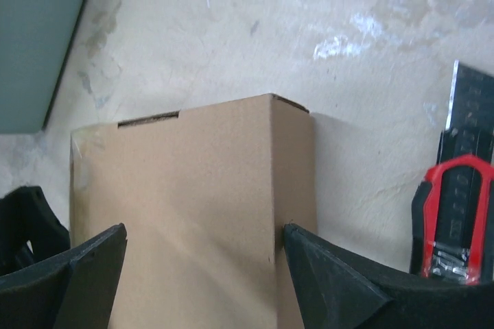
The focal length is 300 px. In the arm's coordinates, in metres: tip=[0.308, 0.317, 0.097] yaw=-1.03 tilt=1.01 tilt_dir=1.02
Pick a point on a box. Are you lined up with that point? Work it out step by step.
Box: pixel (197, 174)
Where the gripper would land if lowered vertically: (223, 217)
Error right in the image ≈ -0.016 m
Error up in the image ≈ 0.024 m
Image right, in the arm's axes = (cos(yaw), sin(yaw)) = (cos(-1.03), sin(-1.03)) = (0.515, -0.857)
Image up, in the arm's axes = (-sin(yaw), cos(yaw)) = (0.857, 0.515)
Move = error right × image right + error up × image up = -0.016 × (0.515, -0.857) + 0.024 × (0.857, 0.515) = (0.012, 0.026) m
Target = tip + move = (0.308, 0.317) + (0.012, 0.026) = (0.320, 0.343) m
Distance to move = √(0.012² + 0.026²) = 0.029 m
Lined up (within 0.02 m)? 0.029 ≥ 0.02, so no
